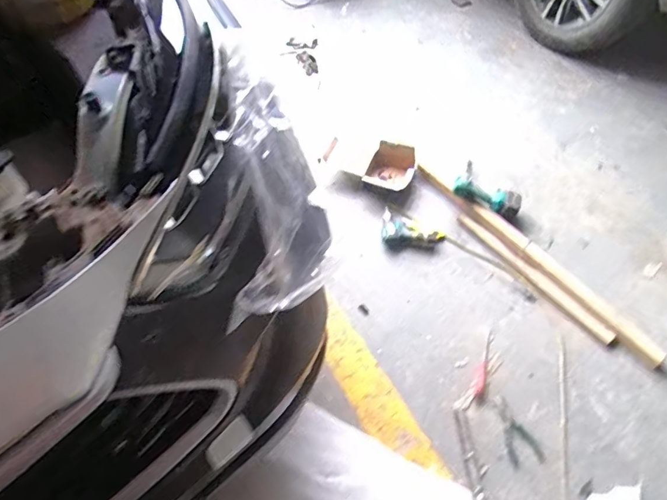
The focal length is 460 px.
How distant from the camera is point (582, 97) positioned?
220.8 cm

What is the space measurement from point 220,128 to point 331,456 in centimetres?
93.5

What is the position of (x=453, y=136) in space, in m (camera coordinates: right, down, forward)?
(0.515, -0.489, 2.017)

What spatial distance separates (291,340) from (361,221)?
37.84 inches

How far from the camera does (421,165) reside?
1.829 m

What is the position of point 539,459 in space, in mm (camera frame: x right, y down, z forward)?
(560, 571, 1266)

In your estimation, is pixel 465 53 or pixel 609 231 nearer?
pixel 609 231

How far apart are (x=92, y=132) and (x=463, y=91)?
6.598ft

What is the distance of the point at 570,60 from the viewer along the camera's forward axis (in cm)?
236.8

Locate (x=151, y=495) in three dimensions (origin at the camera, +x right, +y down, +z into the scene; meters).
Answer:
(-0.282, 0.378, 0.688)

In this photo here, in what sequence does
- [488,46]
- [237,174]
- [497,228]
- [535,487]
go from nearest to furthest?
[237,174]
[535,487]
[497,228]
[488,46]

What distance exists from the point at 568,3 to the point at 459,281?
1595 mm

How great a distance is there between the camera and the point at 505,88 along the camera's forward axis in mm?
2271

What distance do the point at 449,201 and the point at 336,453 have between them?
1013mm

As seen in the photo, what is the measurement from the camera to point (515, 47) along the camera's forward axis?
96.05 inches

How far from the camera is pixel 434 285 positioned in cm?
159.9

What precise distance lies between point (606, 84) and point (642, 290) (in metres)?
1.165

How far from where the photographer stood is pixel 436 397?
4.450 feet

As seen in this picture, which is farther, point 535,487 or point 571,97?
point 571,97

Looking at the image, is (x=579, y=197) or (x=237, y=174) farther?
(x=579, y=197)

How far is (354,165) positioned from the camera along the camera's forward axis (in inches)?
71.77

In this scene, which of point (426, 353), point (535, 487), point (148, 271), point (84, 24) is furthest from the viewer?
point (426, 353)

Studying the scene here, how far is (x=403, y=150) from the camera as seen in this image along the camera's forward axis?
186.5 cm
